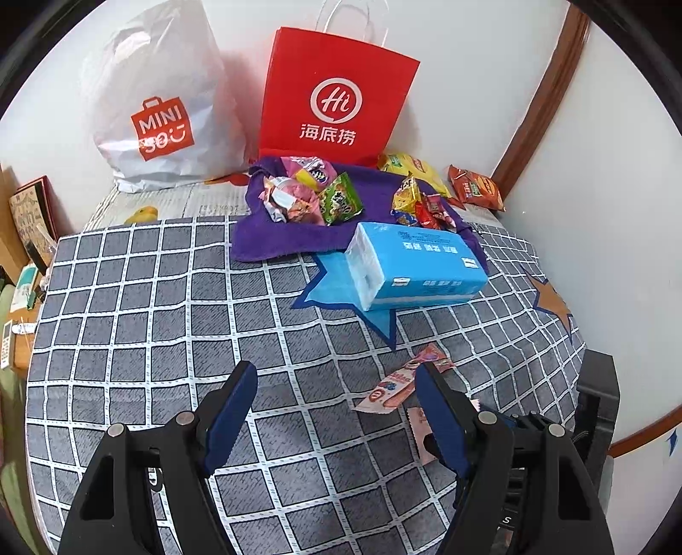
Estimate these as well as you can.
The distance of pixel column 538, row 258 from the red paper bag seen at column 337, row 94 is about 0.634 meters.
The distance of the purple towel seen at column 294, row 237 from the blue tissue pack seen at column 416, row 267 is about 0.131 meters.
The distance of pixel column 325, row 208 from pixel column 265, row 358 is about 0.201 meters.
